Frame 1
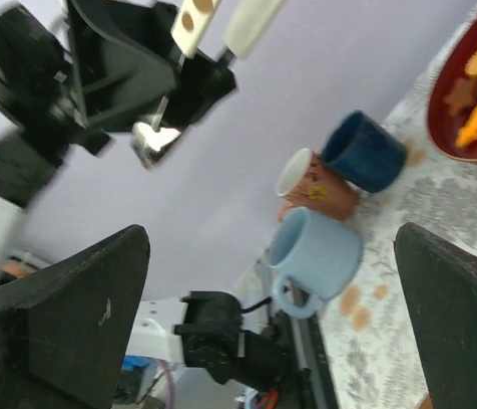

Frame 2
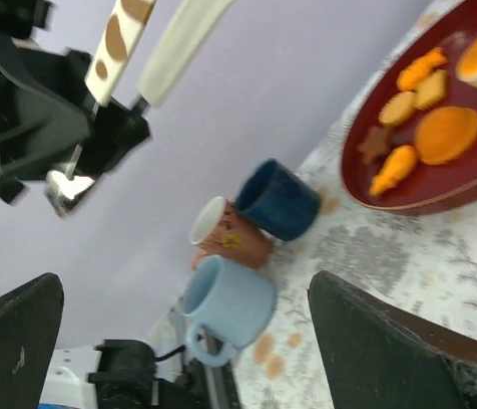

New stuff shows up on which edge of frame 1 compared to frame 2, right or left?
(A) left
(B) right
(A) left
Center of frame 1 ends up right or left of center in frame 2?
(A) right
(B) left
(B) left
